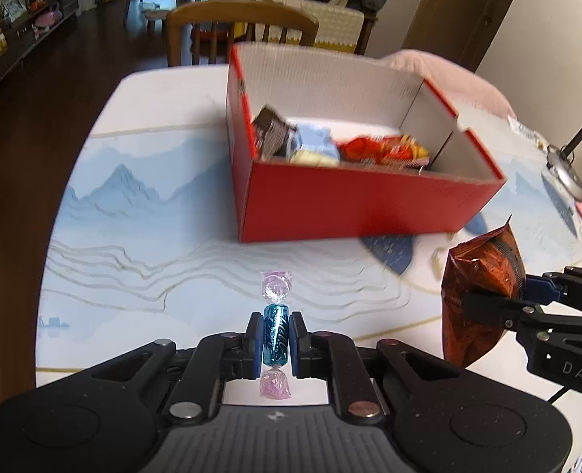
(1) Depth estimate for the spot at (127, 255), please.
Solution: 0.252 m.
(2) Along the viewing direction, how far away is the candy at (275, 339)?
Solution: 0.130 m.
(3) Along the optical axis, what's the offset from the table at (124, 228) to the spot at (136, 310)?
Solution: -0.038 m.
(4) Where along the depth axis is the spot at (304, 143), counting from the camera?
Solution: 0.346 m.
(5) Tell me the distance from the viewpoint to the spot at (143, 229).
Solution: 0.270 m.
